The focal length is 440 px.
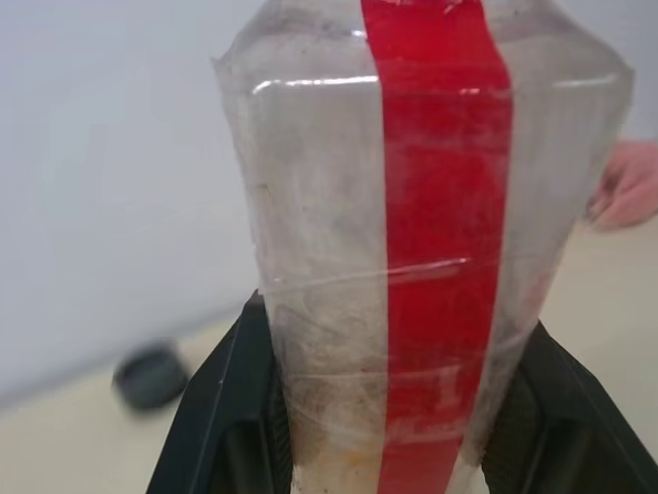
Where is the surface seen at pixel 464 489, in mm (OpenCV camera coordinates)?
(23, 41, 73)

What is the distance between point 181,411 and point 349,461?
0.027m

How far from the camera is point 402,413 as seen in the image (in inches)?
2.49

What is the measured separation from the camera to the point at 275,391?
62mm

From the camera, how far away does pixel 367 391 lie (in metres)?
0.062

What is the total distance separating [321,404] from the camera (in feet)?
0.214

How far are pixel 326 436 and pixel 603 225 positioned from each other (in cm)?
53.1

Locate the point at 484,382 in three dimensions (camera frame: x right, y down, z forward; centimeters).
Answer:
(2.3, 1.9, 6.2)

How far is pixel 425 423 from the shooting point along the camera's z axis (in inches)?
2.53

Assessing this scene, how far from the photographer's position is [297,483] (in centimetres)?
7.5

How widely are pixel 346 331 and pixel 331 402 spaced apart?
1.2 cm

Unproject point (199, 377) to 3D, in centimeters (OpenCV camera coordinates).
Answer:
(-1.8, 1.9, 6.4)

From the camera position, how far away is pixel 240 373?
0.206 ft

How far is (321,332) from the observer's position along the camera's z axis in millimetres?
61

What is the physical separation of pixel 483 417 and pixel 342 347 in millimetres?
25

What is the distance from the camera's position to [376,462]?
0.222ft
